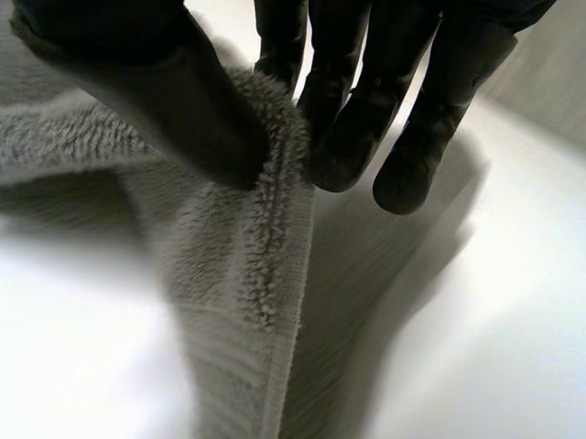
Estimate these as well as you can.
Measured from the camera, is the surface at (472,378) farther than the surface at (85,377)? Yes or no?
Answer:
Yes.
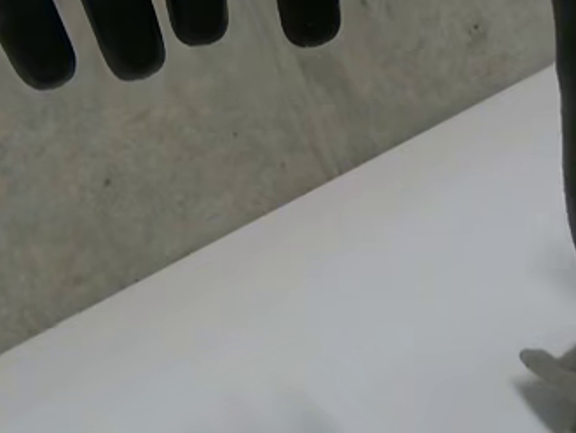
Measured from the camera, is the surface at (538,102) farther than the surface at (311,350)? Yes or no?
Answer:
Yes.
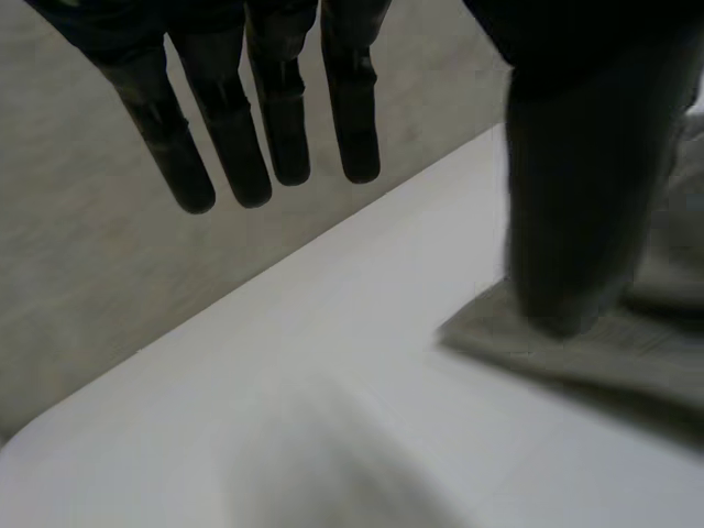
Measured from the camera, is the surface at (210,415) farther than the surface at (86,425)? Yes or no?
Answer:
No.
